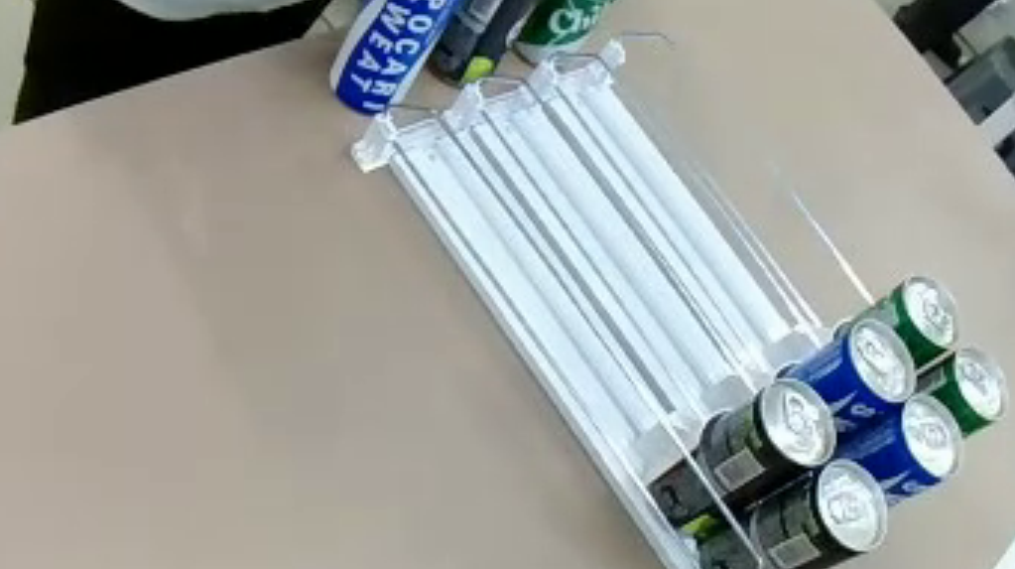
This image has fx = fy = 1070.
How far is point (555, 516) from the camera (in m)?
0.631
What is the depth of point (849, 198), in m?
0.879
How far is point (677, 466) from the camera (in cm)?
62.5
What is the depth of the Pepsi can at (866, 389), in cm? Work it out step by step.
True span ≈ 5.1 cm
Edge pixels: (831, 344), (886, 415)
Apparent span = sqrt((886 - 831)^2 + (415 - 344)^2) = 90 px
Distance from the camera = focal length * true span / apparent span = 1070 * 5.1 / 90 = 60.6 cm
